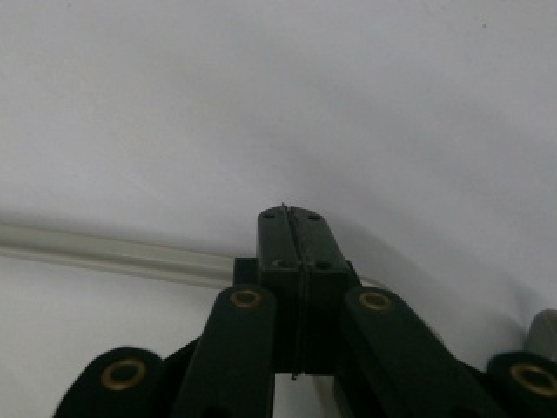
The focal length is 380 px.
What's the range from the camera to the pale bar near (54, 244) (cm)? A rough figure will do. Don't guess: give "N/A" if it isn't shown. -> approx. 13 centimetres
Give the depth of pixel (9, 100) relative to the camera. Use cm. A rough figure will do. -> approx. 14 centimetres
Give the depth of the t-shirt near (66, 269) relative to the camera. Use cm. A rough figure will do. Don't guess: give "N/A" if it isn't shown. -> N/A
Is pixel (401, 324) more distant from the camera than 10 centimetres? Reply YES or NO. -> NO
